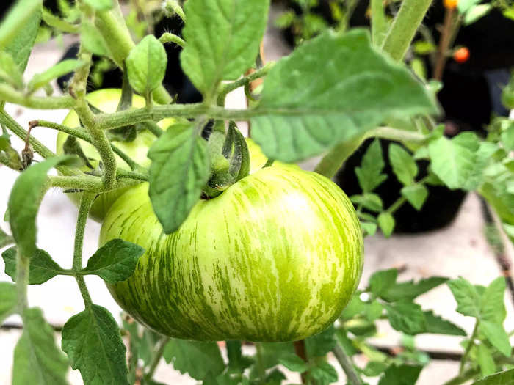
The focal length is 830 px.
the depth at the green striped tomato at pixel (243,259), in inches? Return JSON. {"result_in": 9.3}
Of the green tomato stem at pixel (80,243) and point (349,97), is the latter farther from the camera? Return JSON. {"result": false}
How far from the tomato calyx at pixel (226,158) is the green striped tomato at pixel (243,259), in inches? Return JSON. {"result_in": 1.4}
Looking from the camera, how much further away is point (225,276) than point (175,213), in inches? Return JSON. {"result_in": 2.0}
